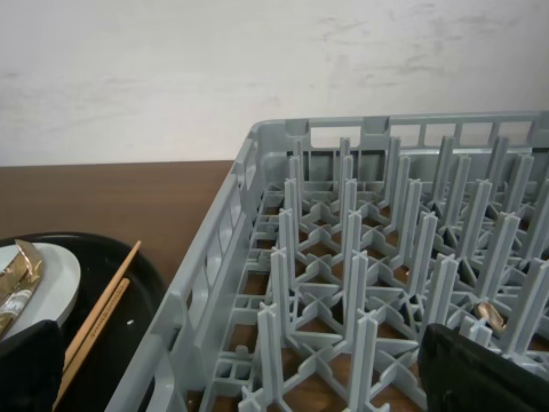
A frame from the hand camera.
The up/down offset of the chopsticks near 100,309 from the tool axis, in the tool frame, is 15 cm down.
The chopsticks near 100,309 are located 28 cm from the end effector's fingertips.
